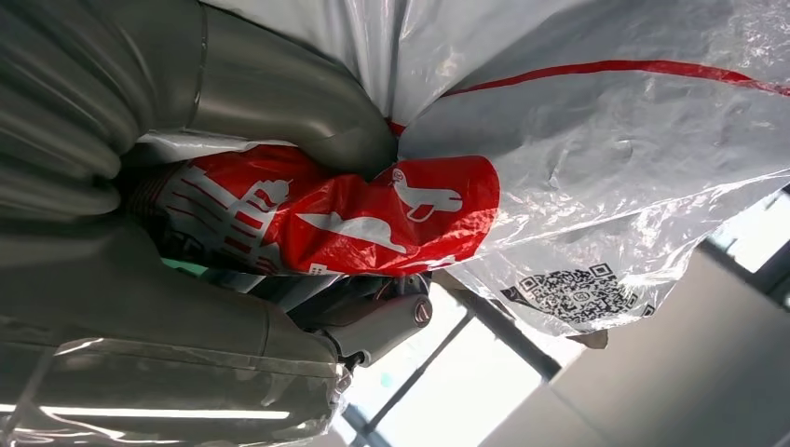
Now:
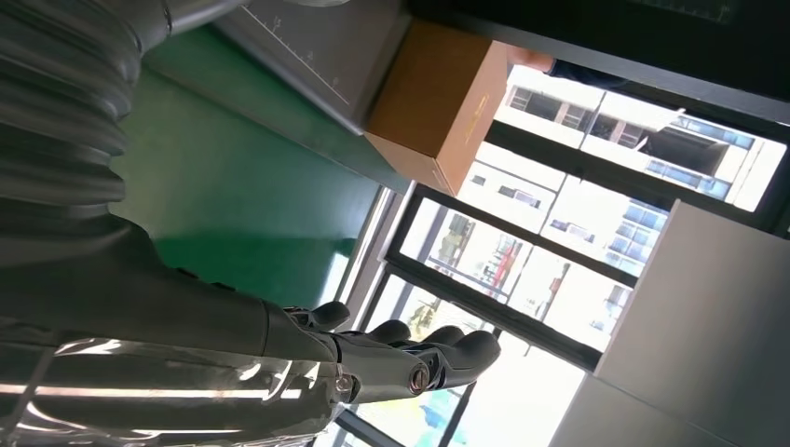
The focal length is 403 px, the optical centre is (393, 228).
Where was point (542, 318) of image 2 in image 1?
[513, 320]
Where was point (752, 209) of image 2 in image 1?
[753, 270]
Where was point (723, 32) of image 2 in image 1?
out of view
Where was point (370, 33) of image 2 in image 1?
out of view
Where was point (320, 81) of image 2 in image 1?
out of view
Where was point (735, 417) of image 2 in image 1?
out of view
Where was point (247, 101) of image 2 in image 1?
out of view
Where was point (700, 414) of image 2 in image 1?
out of view
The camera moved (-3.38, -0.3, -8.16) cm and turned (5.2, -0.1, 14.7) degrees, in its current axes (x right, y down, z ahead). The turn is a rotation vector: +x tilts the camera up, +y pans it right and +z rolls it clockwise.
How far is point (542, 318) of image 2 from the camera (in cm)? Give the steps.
Match in image 1: (513, 320)
Lens distortion: small
Corrected for the turn = (513, 320) rotated by (-5.2, 0.1, -14.7) degrees = (541, 324)
Shift in y = 324 - 318 = 6 px, too small to triangulate
Depth by eye ≈ 222.0 cm
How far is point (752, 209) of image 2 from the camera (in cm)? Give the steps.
Match in image 1: (753, 270)
Lens distortion: small
Corrected for the turn = (753, 270) rotated by (-5.2, 0.1, -14.7) degrees = (759, 213)
Shift in x = 759 - 752 = 7 px, too small to triangulate
Depth by eye ≈ 197.0 cm
